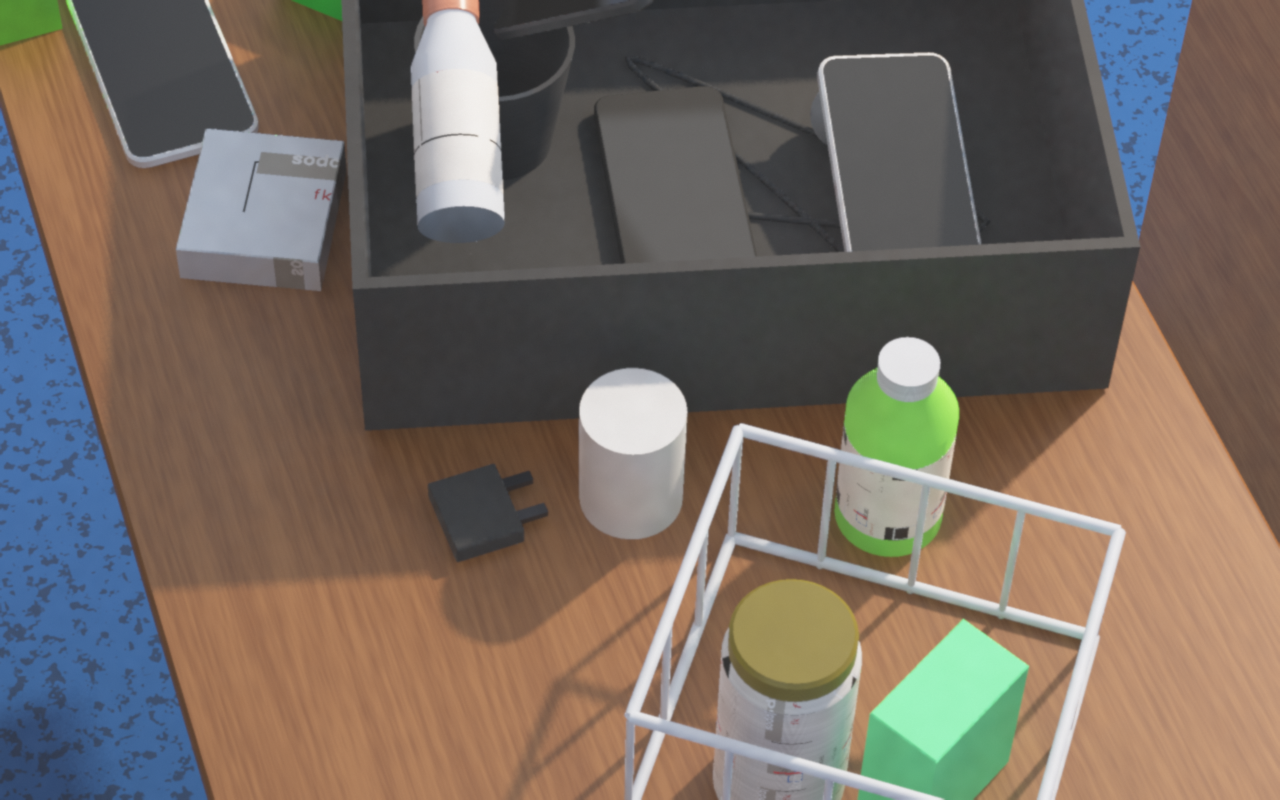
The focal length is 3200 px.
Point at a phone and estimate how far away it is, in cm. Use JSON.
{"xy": [896, 152], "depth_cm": 176.9}
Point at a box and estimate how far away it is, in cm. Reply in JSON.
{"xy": [262, 210], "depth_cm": 176.0}
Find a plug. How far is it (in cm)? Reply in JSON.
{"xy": [481, 511], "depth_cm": 165.8}
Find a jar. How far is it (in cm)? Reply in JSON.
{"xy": [788, 688], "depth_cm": 145.3}
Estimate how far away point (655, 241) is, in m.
1.763
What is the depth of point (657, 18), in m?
1.880
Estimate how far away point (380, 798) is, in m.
1.571
